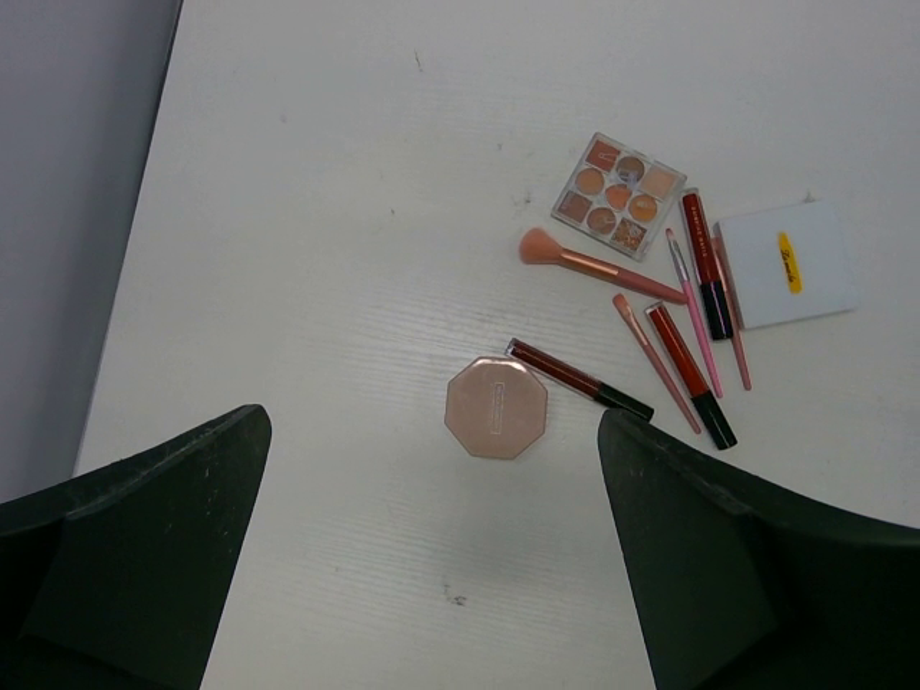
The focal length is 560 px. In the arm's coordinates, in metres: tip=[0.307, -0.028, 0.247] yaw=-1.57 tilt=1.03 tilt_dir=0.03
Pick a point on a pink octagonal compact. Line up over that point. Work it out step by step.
Pink octagonal compact: at (496, 408)
Where the gripper would land: (463, 427)
Gap right in the picture ≈ 0.021 m
Gap up in the picture ≈ 0.012 m
Picture right, in the arm's axes = (cos(yaw), sin(yaw)) = (cos(-1.57), sin(-1.57)) = (0.001, -1.000)
Picture up, in the arm's axes = (-sin(yaw), cos(yaw)) = (1.000, 0.001)
Move = gap right × picture right + gap up × picture up = 0.021 × (0.001, -1.000) + 0.012 × (1.000, 0.001) = (0.012, -0.021) m
Target = tip + move = (0.307, -0.028) + (0.012, -0.021) = (0.319, -0.049) m
Length of the move = √(0.012² + (-0.021)²) = 0.024 m
Lined up to begin with (within 0.02 m)? 0.024 ≥ 0.02, so no
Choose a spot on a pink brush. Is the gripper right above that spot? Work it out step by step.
Pink brush: at (582, 262)
Where the gripper would land: (463, 427)
Gap right in the picture ≈ 0.079 m
Gap up in the picture ≈ 0.111 m
Picture right, in the arm's axes = (cos(yaw), sin(yaw)) = (cos(-1.57), sin(-1.57)) = (0.001, -1.000)
Picture up, in the arm's axes = (-sin(yaw), cos(yaw)) = (1.000, 0.001)
Move = gap right × picture right + gap up × picture up = 0.079 × (0.001, -1.000) + 0.111 × (1.000, 0.001) = (0.111, -0.079) m
Target = tip + move = (0.307, -0.028) + (0.111, -0.079) = (0.418, -0.107) m
Length of the move = √(0.111² + (-0.079)²) = 0.136 m
Lined up (within 0.02 m)? 0.136 ≥ 0.02, so no
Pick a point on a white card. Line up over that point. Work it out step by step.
White card: at (788, 263)
Where the gripper would land: (463, 427)
Gap right in the picture ≈ 0.211 m
Gap up in the picture ≈ 0.107 m
Picture right, in the arm's axes = (cos(yaw), sin(yaw)) = (cos(-1.57), sin(-1.57)) = (0.001, -1.000)
Picture up, in the arm's axes = (-sin(yaw), cos(yaw)) = (1.000, 0.001)
Move = gap right × picture right + gap up × picture up = 0.211 × (0.001, -1.000) + 0.107 × (1.000, 0.001) = (0.107, -0.211) m
Target = tip + move = (0.307, -0.028) + (0.107, -0.211) = (0.414, -0.239) m
Length of the move = √(0.107² + (-0.211)²) = 0.237 m
Lined up to begin with (within 0.02 m)? 0.237 ≥ 0.02, so no
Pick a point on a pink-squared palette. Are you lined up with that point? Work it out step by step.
Pink-squared palette: at (621, 191)
Where the gripper would land: (463, 427)
Gap right in the picture ≈ 0.106 m
Gap up in the picture ≈ 0.160 m
Picture right, in the arm's axes = (cos(yaw), sin(yaw)) = (cos(-1.57), sin(-1.57)) = (0.001, -1.000)
Picture up, in the arm's axes = (-sin(yaw), cos(yaw)) = (1.000, 0.001)
Move = gap right × picture right + gap up × picture up = 0.106 × (0.001, -1.000) + 0.160 × (1.000, 0.001) = (0.160, -0.106) m
Target = tip + move = (0.307, -0.028) + (0.160, -0.106) = (0.467, -0.134) m
Length of the move = √(0.160² + (-0.106)²) = 0.192 m
Lined up (within 0.02 m)? 0.192 ≥ 0.02, so no
